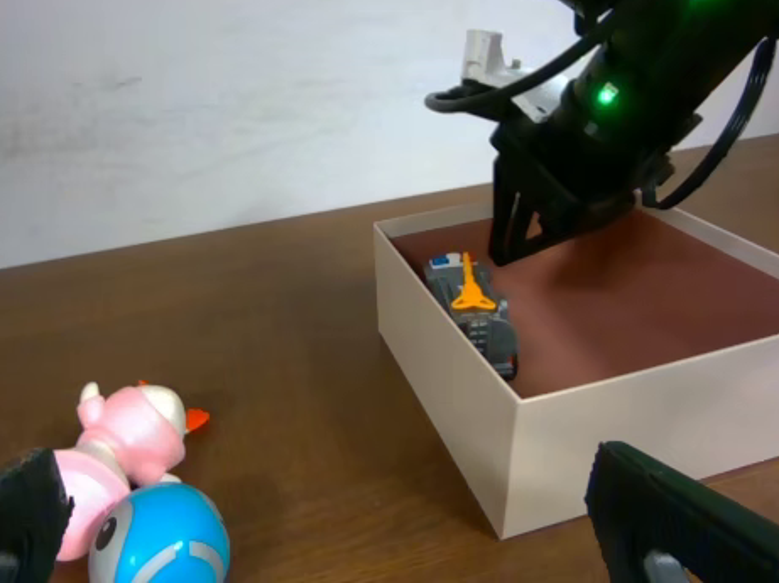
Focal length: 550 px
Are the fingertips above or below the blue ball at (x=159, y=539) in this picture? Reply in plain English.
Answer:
In the picture, the fingertips are above the blue ball at (x=159, y=539).
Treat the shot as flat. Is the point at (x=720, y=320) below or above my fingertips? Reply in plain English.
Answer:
The point at (x=720, y=320) appears above the fingertips in the shot.
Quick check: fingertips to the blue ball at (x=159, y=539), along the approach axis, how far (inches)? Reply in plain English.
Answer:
The forward distance from the fingertips along the approach axis to the blue ball at (x=159, y=539) is 3.2 in.
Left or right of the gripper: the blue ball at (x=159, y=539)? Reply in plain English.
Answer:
In the photo, the blue ball at (x=159, y=539) is found to the left of the gripper.
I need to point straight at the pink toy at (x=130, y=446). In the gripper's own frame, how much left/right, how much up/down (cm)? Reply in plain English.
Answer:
In the tool frame, pointing the fingers straight at the pink toy at (x=130, y=446) calls for a shift of 10.9 cm to the left and 14.1 cm down.
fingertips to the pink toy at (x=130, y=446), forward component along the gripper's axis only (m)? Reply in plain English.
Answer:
In the gripper's forward direction, the gap from the tips to the pink toy at (x=130, y=446) measures 0.157 m.
